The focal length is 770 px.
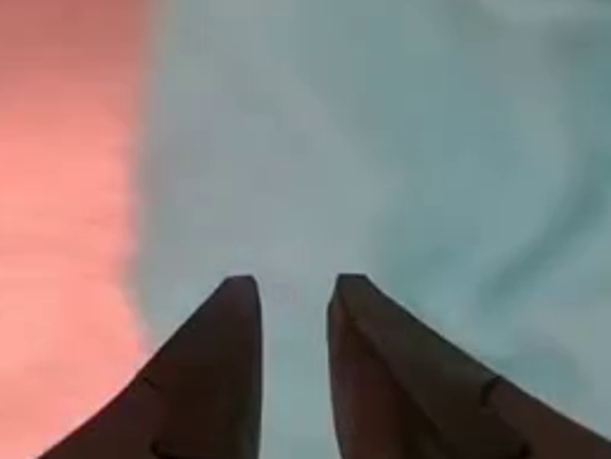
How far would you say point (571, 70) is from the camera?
264 millimetres

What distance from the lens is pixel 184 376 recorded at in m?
0.073

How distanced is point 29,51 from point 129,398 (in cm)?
33.5

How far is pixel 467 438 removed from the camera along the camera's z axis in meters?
0.066

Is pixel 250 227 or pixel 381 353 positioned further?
pixel 250 227

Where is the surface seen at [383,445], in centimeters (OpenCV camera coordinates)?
(0.8, 2.2, 8.2)

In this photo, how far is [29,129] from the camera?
351mm

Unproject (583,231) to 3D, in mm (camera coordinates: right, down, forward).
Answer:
(92, 0, 270)

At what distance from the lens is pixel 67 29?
0.364 meters

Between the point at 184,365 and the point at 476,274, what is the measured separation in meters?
0.199

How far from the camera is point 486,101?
0.860 ft

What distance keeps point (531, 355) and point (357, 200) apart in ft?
0.246

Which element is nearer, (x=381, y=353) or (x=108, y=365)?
(x=381, y=353)

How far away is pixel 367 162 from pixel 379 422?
18.4 centimetres

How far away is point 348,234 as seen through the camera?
0.864 ft

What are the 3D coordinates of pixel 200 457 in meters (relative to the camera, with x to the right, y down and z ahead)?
(-0.008, 0.017, 0.060)

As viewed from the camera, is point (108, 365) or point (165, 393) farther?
point (108, 365)

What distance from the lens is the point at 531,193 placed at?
26.3 cm

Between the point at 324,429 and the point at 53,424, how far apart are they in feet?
0.398

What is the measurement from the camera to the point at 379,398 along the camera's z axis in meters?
0.083
